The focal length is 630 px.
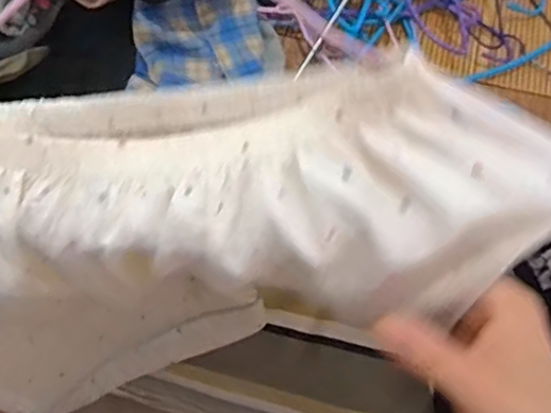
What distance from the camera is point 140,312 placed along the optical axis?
57.1 cm

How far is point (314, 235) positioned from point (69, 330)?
0.33 metres

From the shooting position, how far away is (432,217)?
28.8 cm

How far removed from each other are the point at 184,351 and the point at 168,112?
1.163 ft

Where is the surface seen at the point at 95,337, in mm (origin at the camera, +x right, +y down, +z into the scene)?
(-166, 117, 572)

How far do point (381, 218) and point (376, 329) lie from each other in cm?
6.1

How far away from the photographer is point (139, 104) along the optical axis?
292mm

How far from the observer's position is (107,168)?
11.40 inches

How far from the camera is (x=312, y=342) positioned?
0.59 metres

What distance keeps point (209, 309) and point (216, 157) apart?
320 millimetres

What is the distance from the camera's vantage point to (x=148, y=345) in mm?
588

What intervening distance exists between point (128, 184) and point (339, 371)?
36.5 centimetres

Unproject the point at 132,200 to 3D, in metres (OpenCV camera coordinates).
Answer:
(-0.067, -0.003, 0.285)

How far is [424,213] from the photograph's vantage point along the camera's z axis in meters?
0.29

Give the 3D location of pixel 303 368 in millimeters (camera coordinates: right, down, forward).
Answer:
(23, 148, 601)

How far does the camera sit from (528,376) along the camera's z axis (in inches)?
12.84

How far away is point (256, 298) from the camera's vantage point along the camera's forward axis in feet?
1.90
